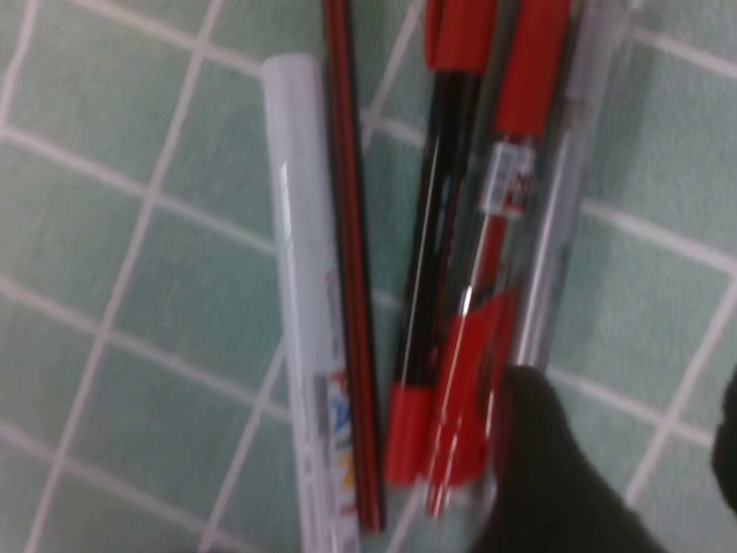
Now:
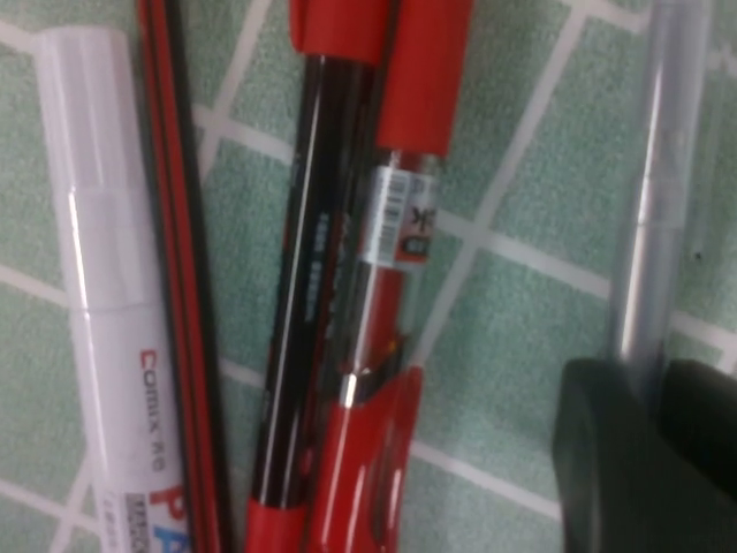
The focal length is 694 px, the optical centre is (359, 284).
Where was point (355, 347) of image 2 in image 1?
[471, 271]
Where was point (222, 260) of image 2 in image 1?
[374, 215]
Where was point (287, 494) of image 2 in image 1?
[420, 378]
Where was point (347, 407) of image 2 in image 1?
[463, 314]
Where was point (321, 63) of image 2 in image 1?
[447, 74]
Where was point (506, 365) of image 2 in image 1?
[579, 288]
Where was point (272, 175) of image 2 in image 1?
[408, 155]
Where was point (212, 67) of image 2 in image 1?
[371, 81]
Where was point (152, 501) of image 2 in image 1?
[330, 380]
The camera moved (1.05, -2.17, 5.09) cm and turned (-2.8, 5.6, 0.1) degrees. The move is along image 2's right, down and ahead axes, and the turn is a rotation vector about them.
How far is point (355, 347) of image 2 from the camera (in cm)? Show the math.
Match in image 1: (471, 271)
Lens distortion: small
Without the rotation = (471, 271) rotated by (2.8, -5.6, -0.1) degrees = (402, 237)
Parallax in y = 237 - 347 = -110 px
Pixels from centre = 237 - 284 = -47 px
Depth = (focal length × move down - pixels from centre × move ahead) / parallax = (694 × (-2.17) - (-47) × 5.09) / (-110) = (-1505.98 - (-239.23)) / (-110) = -1266.75 / (-110) = 11.5 cm
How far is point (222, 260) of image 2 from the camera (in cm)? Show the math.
Match in image 1: (374, 215)
Lens distortion: small
Without the rotation = (374, 215) rotated by (2.8, -5.6, -0.1) degrees = (306, 180)
Parallax in x = 306 - 222 = 84 px
Pixels from centre = 306 - 359 = -53 px
Depth = (focal length × move right - pixels from centre × move ahead) / parallax = (694 × 1.05 - (-53) × 5.09) / 84 = (728.7 - (-269.77)) / 84 = 998.47 / 84 = 11.9 cm
